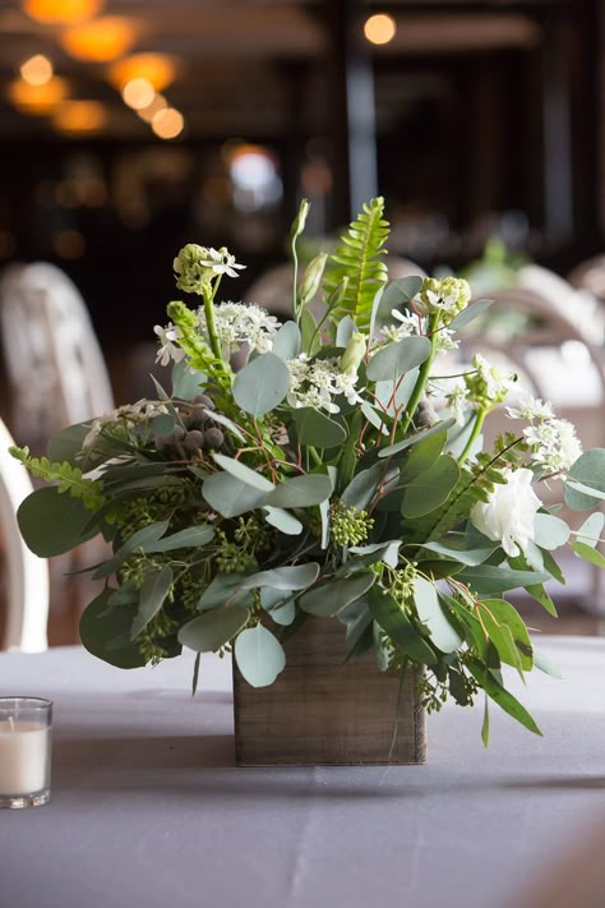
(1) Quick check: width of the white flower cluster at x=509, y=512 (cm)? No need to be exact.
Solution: 5 cm
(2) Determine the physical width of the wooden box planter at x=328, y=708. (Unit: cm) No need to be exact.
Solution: 13 cm
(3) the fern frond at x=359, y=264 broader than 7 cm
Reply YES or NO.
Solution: NO
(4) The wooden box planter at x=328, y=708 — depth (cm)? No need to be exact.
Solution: 144 cm
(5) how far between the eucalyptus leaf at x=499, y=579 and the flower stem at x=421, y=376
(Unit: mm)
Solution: 146 mm
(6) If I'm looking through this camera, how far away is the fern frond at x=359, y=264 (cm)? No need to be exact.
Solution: 145 cm
